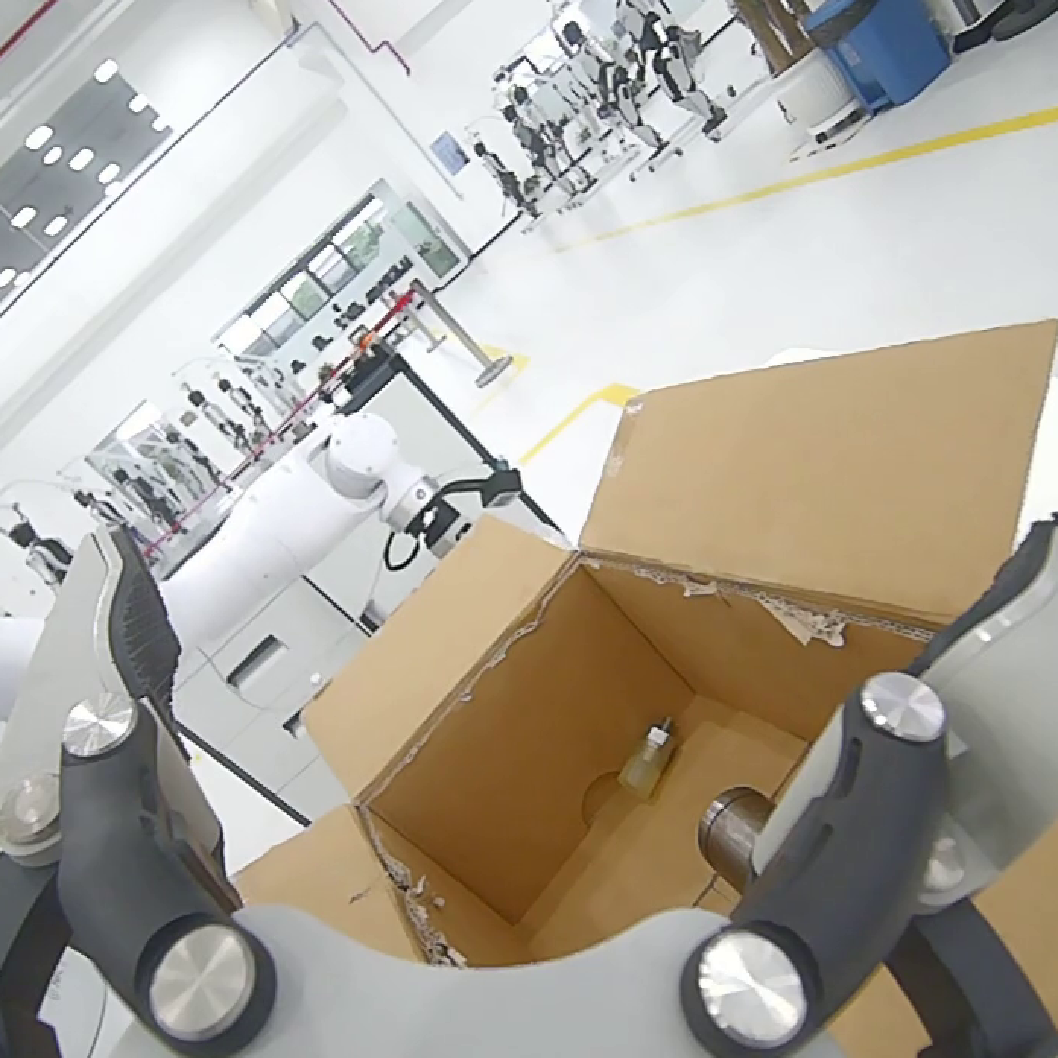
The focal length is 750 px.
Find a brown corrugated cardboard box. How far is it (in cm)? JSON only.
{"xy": [780, 535], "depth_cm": 35.9}
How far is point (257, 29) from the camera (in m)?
5.68
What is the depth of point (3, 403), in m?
5.58
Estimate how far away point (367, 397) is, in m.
1.07
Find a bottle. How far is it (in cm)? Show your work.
Pixel: (645, 769)
Edges: (632, 792), (668, 721)
Size in the image = √((668 - 632)² + (792 - 721)²) = 80 px
Actual size ≈ 5.4 cm
Distance from the camera = focal length × actual size / size in the image = 750 × 5.4 / 80 = 50.6 cm
